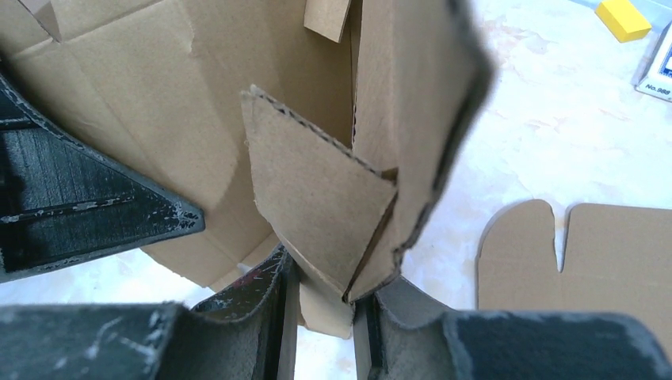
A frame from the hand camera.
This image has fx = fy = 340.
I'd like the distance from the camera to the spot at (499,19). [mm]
376 mm
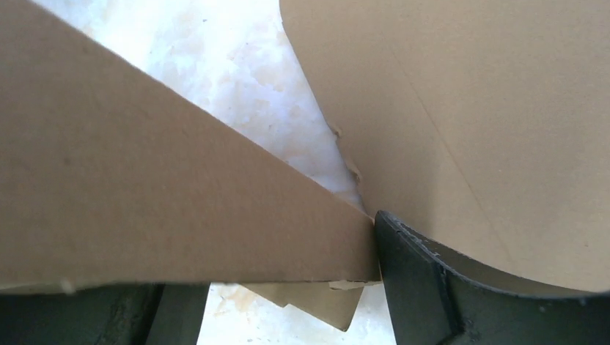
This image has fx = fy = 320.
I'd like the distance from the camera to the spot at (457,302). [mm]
72 mm
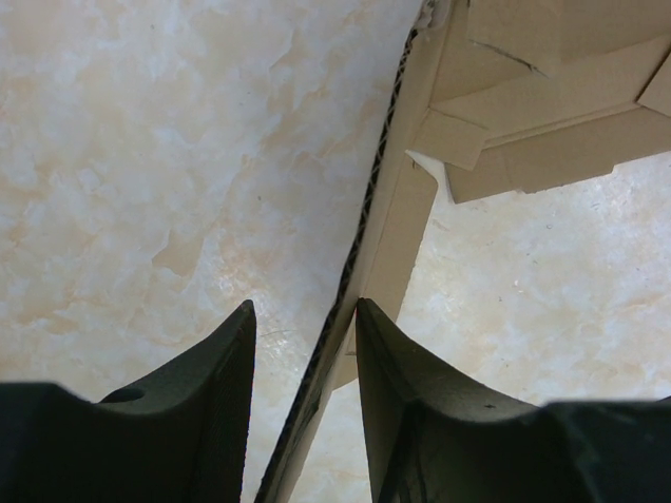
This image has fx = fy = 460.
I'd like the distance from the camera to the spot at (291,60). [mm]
271 mm
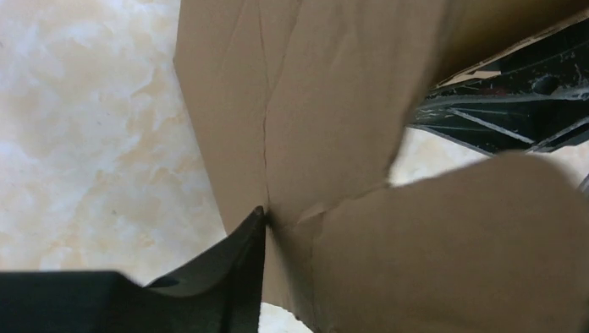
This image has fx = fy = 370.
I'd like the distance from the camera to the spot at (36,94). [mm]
231 mm
